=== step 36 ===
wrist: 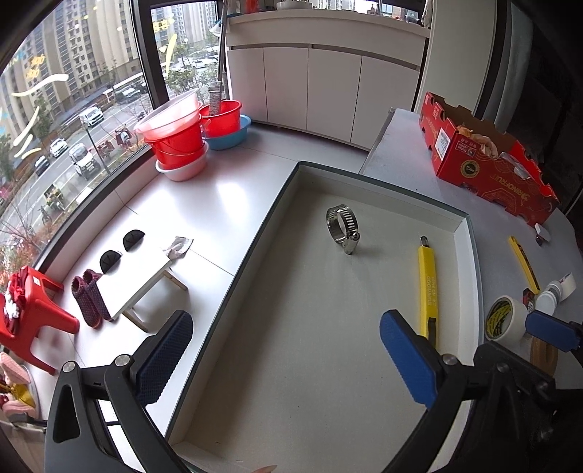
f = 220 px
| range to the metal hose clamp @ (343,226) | 7 inches |
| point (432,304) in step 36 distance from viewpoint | 6 inches |
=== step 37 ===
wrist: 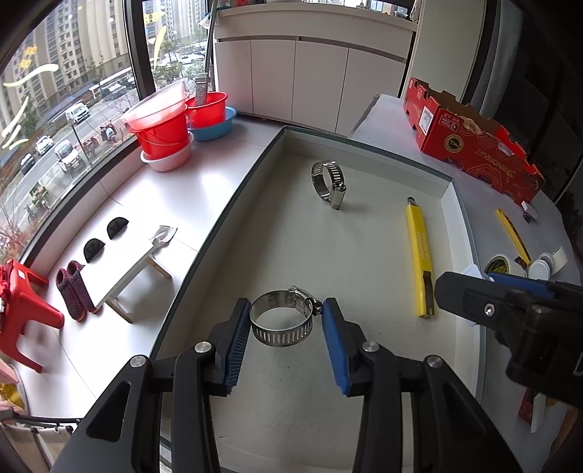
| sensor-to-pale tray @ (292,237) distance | 7 inches |
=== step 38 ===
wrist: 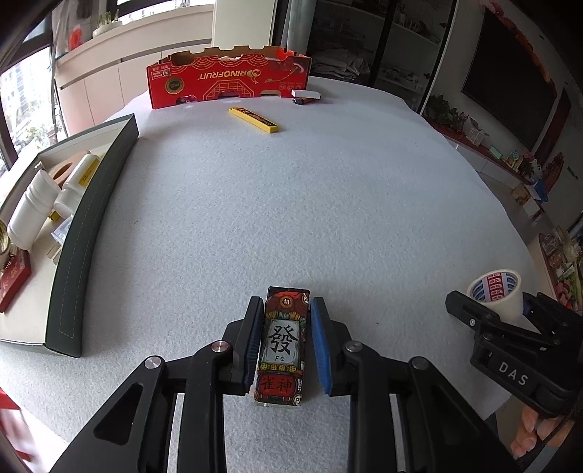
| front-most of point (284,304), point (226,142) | Point (284,304) |
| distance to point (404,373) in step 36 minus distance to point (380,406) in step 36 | -2 inches |
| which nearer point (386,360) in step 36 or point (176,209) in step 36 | Point (386,360) in step 36 |
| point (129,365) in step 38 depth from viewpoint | 4 inches |
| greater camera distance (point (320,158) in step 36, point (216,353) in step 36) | Point (320,158) in step 36 |
